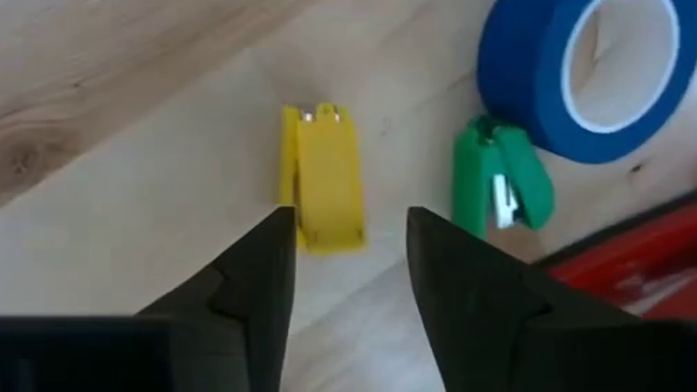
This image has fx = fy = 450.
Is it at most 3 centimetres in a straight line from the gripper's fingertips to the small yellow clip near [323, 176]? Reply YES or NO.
YES
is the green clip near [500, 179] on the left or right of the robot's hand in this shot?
Right
